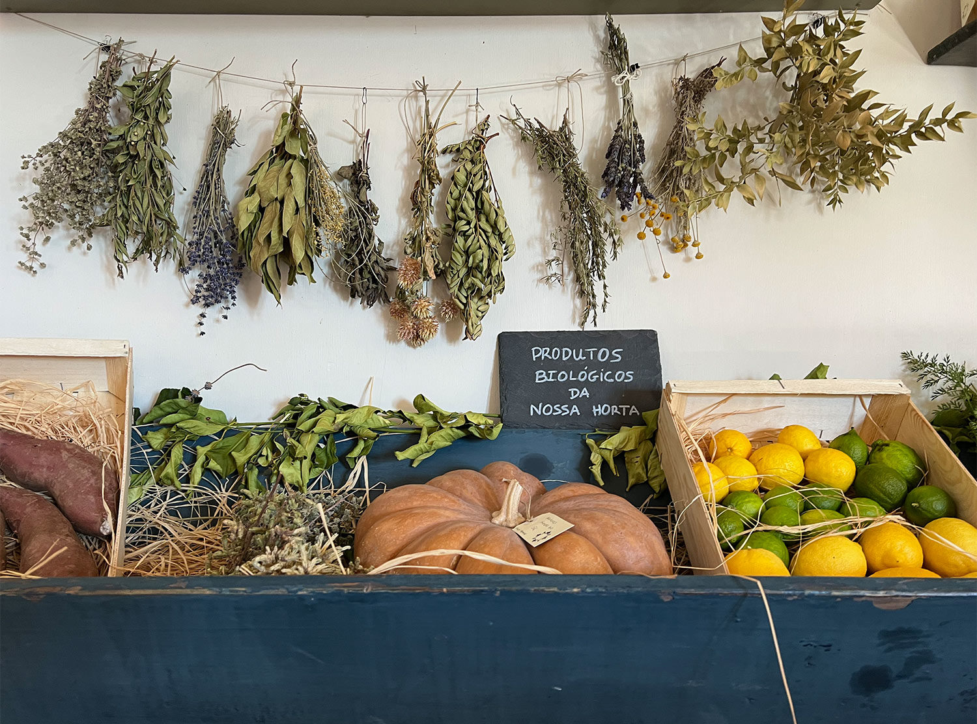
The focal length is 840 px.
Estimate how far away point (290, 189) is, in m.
0.96
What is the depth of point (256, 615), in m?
0.68
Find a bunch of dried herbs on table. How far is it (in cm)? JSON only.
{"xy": [285, 438], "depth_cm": 101.2}
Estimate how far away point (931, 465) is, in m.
0.90
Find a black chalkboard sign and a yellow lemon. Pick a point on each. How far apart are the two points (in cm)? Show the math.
Black chalkboard sign: pixel (578, 378), depth ≈ 105.0 cm
Yellow lemon: pixel (830, 558), depth ≈ 80.1 cm
Difference across the image ≈ 27.2 cm
Depth difference = 105.0 − 80.1 = 24.9 cm
Straight-line distance = √(difference across the image² + depth difference²) = √(27.2² + 24.9²) = 36.9 cm
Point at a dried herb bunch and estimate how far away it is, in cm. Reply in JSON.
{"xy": [421, 236], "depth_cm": 99.4}
